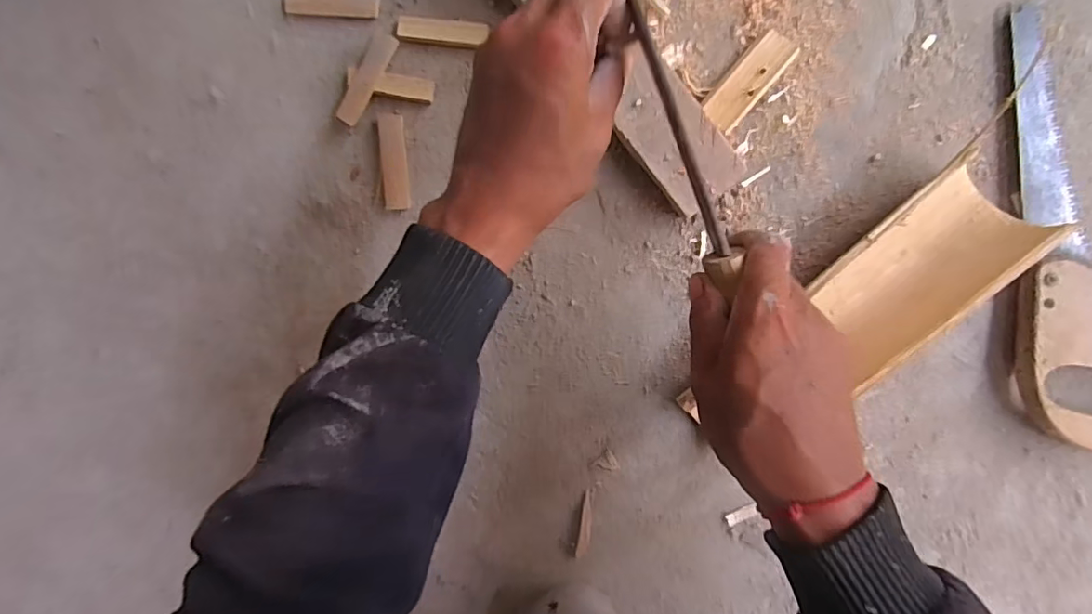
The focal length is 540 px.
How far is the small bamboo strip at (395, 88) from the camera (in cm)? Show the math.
Endpoints: (345, 78), (434, 93)
Real size ≈ 7.2 cm
Size in the image = √((434 - 345)² + (93 - 78)²) = 90 px
Distance from the camera = focal length · real size / size in the image = 540 · 7.2 / 90 = 43.2 cm
